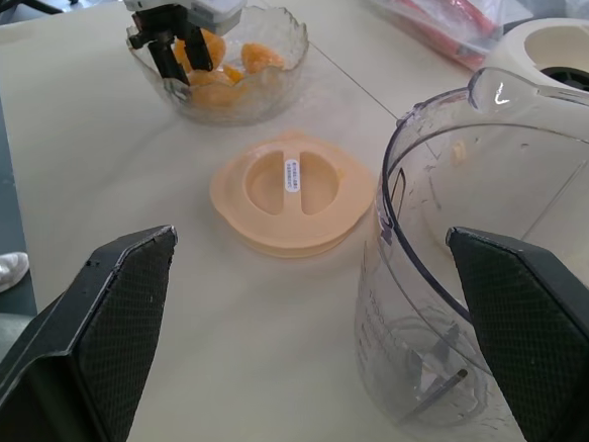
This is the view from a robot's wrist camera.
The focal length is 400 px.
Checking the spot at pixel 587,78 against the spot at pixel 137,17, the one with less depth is the spot at pixel 587,78.
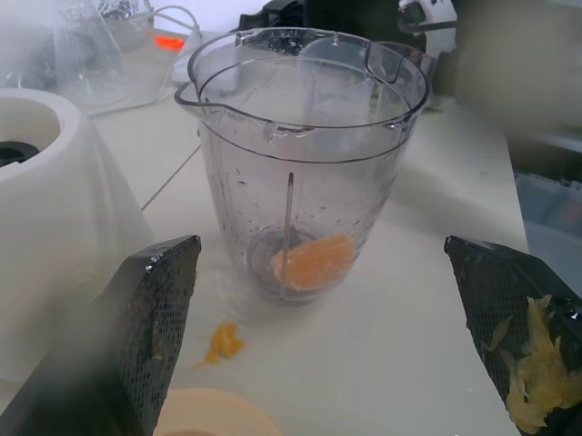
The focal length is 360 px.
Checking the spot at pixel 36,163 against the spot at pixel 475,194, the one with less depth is the spot at pixel 36,163.
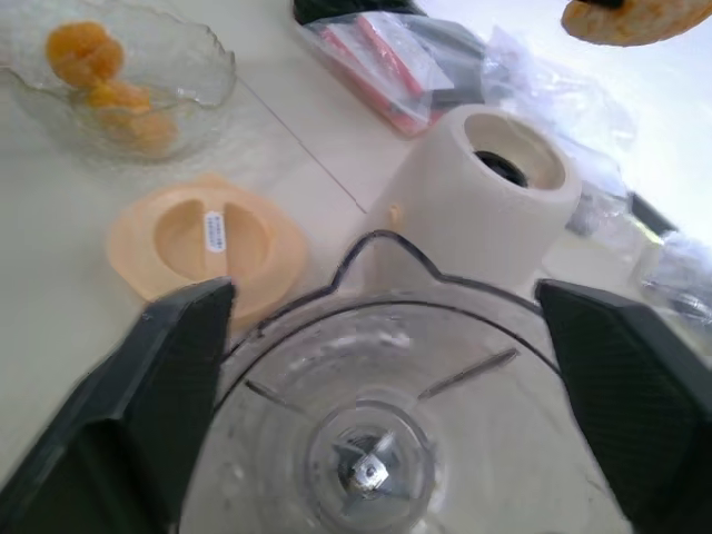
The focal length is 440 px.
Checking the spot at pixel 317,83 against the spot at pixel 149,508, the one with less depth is the spot at pixel 149,508.
